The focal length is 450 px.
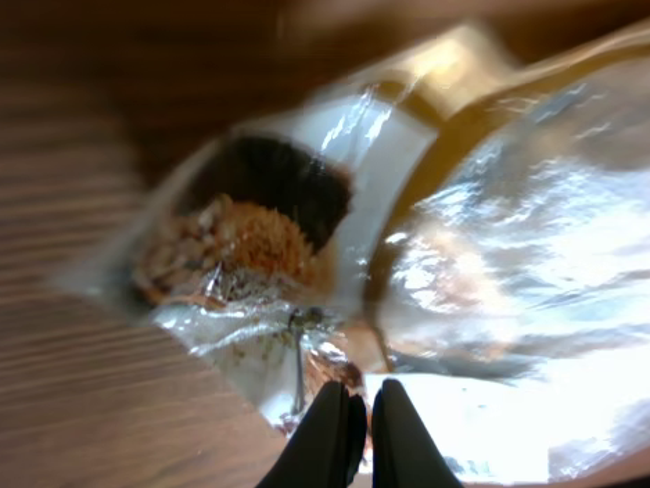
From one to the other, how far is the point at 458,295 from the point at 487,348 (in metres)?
0.033

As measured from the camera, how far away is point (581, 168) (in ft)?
0.311

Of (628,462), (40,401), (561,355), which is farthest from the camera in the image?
(628,462)

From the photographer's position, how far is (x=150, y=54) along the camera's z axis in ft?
0.223

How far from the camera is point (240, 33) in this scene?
0.068 meters

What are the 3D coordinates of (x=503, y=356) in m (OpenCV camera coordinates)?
(0.059, 0.037, 0.146)

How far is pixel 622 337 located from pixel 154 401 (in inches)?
6.11

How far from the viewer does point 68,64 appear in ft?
0.221

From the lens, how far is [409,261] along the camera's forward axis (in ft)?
0.346

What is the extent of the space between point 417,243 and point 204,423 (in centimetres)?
9.6

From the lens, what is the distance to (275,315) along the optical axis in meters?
0.102

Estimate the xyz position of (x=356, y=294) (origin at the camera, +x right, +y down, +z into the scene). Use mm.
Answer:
(8, 12, 109)

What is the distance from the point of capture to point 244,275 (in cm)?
9.6

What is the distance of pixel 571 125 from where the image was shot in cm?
8.7

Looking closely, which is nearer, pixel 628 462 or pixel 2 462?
pixel 2 462

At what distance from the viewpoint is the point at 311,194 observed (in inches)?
3.51

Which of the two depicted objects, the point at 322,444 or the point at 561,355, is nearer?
the point at 322,444

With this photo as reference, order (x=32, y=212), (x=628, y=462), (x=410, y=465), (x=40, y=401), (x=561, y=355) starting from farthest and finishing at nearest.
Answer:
1. (x=628, y=462)
2. (x=561, y=355)
3. (x=40, y=401)
4. (x=32, y=212)
5. (x=410, y=465)

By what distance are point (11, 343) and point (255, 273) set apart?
2.39 inches

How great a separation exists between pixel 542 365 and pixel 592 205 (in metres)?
0.072

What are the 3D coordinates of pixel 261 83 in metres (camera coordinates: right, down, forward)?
(-0.010, -0.026, 0.074)

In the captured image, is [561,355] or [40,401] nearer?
[40,401]

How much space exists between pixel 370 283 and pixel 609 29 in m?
0.070
